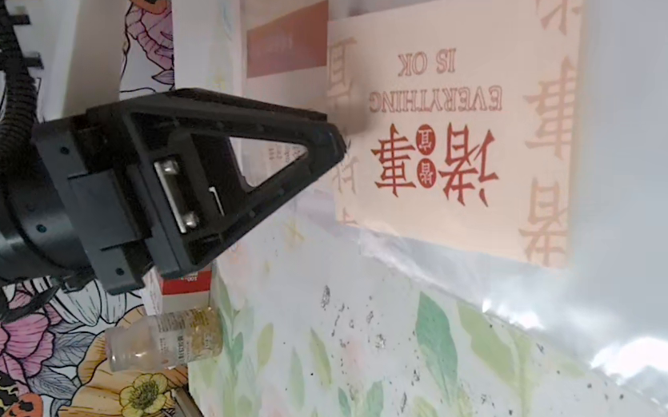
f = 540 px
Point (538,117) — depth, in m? Roughly 0.193 m from the viewpoint.
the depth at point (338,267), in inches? 14.5 in from the camera.
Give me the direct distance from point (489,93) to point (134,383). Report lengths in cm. Just about 69.2 cm.
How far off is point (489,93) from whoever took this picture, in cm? 21.6 cm or so.
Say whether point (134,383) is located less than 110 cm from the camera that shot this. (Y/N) Y
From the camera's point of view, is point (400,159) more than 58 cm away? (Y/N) N
